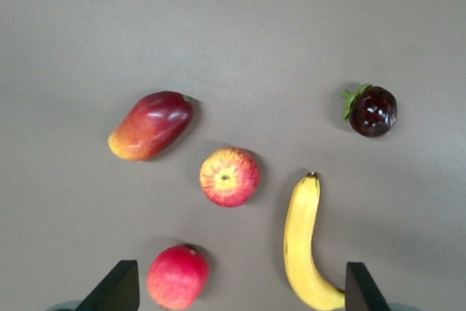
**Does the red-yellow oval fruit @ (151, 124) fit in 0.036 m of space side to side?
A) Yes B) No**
B

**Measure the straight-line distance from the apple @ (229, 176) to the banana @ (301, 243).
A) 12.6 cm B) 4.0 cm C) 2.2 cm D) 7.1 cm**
A

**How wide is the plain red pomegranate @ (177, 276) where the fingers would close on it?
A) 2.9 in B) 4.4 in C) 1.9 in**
A

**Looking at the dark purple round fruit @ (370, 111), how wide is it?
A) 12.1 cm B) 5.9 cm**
B

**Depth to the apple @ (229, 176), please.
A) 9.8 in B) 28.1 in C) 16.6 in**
C

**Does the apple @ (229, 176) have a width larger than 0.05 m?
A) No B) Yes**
B

